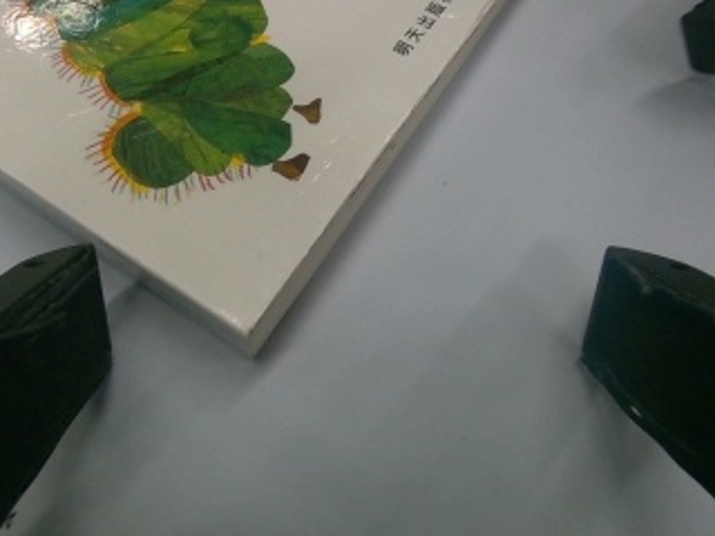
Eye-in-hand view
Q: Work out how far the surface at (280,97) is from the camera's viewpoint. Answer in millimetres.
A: Looks like 101 mm.
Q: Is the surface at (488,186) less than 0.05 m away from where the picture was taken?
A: no
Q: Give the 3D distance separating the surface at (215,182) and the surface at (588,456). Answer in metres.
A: Somewhere around 0.086 m.
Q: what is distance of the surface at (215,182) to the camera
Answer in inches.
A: I'd estimate 3.6 in.
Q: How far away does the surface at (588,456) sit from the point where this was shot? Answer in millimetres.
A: Somewhere near 92 mm.
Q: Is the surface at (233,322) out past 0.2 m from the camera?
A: no
